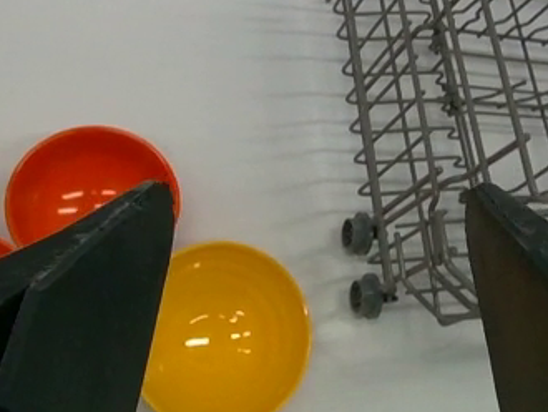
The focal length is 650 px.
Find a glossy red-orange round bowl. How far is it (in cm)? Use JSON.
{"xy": [82, 168], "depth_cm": 46.0}
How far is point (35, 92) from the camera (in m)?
0.506
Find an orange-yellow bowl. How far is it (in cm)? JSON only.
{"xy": [233, 334], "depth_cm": 45.7}
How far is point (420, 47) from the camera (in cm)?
64.7
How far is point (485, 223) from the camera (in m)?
0.132
